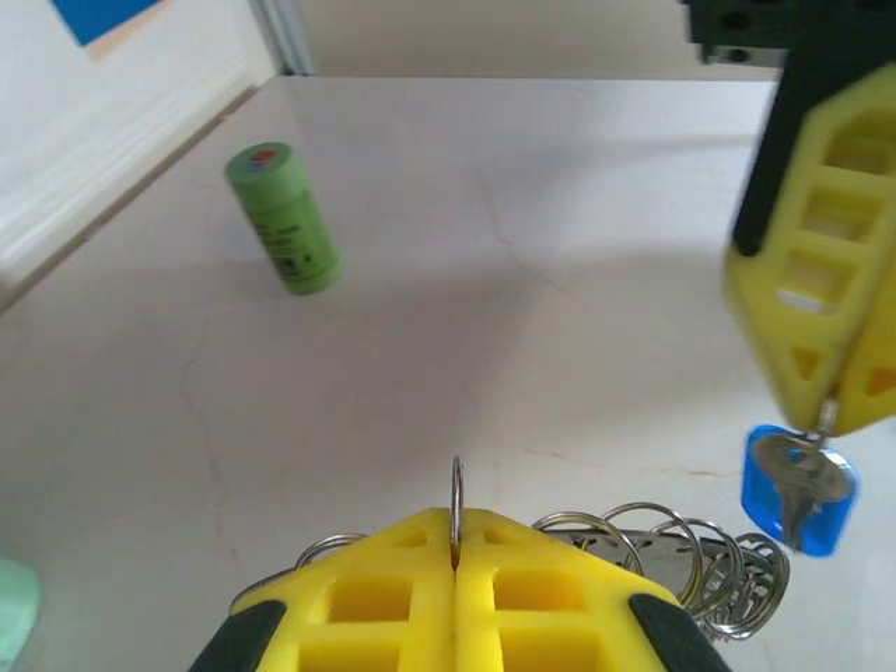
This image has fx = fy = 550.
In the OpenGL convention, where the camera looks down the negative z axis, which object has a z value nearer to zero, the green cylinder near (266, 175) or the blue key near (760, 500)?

The blue key.

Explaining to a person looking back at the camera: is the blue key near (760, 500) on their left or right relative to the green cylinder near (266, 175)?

Left.

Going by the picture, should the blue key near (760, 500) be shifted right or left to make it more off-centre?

Right.

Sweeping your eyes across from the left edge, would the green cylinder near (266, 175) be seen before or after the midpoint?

Before.

